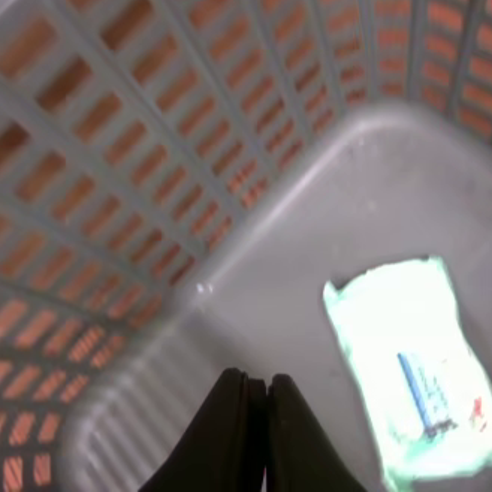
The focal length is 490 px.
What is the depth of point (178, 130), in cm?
25.0
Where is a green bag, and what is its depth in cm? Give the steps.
Position in the image: (444, 434)
Opposite edges: (364, 397), (476, 360)
Apparent span = √((476 − 364)² + (397 − 360)²) = 118 px
Actual span ≈ 6.9 cm
Depth = focal length × actual span ÷ apparent span = 490 × 6.9 ÷ 118 = 28.7 cm
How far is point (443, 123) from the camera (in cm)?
32.9
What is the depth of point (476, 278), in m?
0.301
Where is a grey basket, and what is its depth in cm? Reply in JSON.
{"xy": [66, 237], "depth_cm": 24.0}
